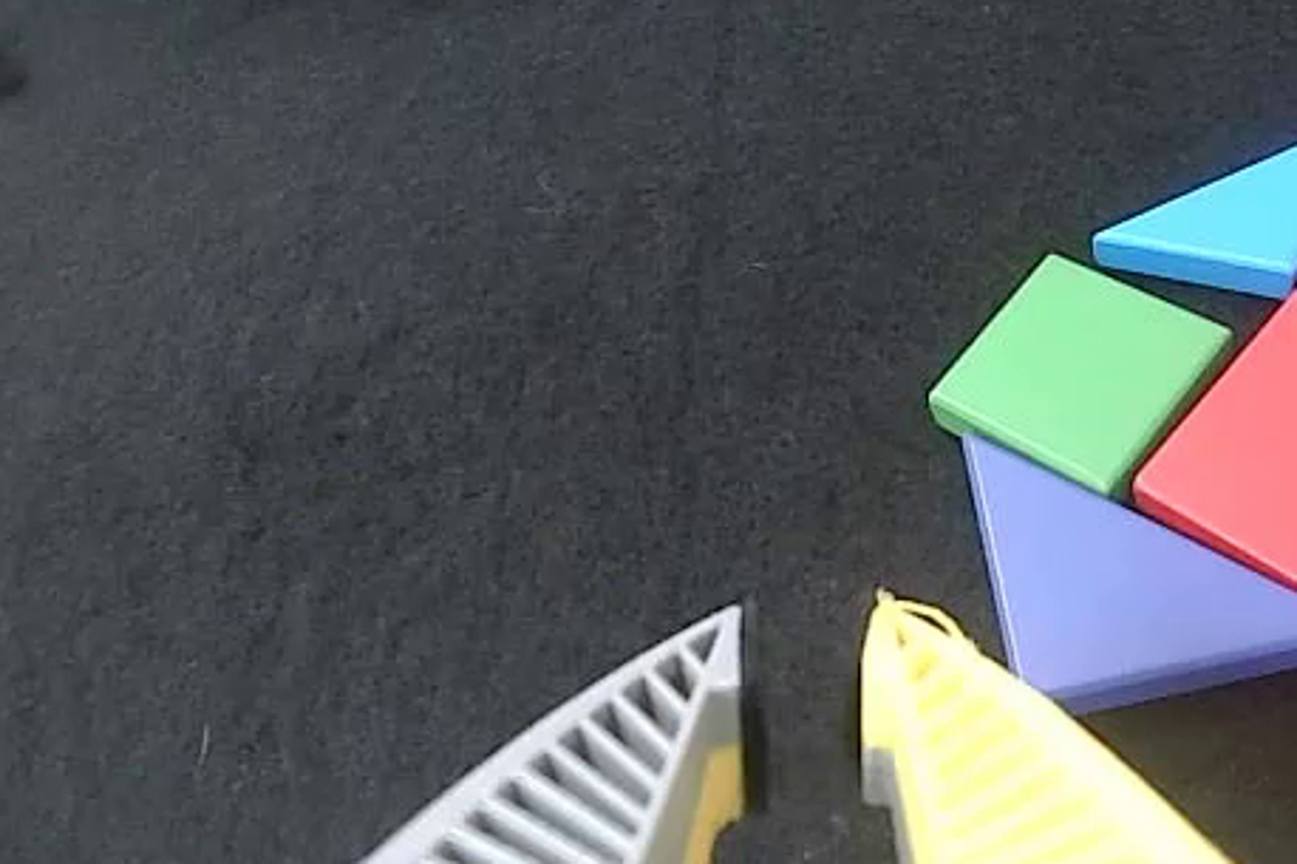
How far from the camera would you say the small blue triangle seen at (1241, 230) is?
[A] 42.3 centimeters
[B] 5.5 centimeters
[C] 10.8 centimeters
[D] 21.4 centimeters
D
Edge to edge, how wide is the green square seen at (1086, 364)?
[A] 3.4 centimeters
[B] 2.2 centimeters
A
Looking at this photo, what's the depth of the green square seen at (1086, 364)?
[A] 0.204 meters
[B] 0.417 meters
A
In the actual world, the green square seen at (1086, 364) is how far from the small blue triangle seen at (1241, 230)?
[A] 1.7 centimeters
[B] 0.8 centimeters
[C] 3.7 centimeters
C
